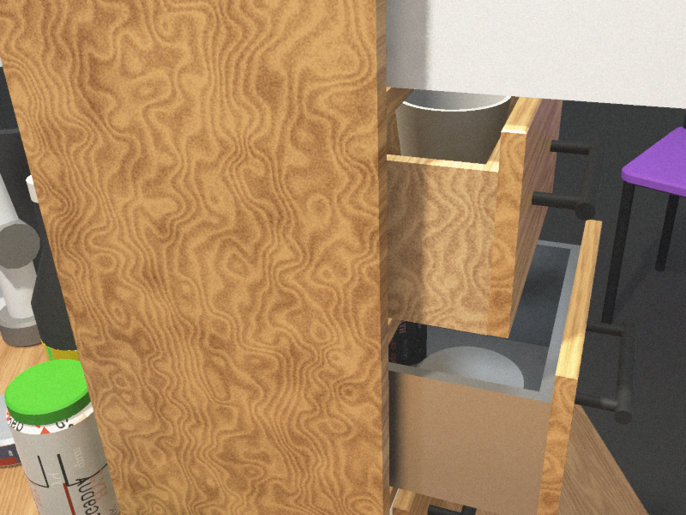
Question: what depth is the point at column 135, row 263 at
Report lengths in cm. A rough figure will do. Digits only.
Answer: 46

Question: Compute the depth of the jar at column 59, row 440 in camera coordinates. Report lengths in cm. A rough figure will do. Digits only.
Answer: 61

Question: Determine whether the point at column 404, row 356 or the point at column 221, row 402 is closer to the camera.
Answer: point at column 221, row 402

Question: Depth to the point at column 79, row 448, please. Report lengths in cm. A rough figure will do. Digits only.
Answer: 62

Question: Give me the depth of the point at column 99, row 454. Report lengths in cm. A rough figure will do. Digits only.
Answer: 64

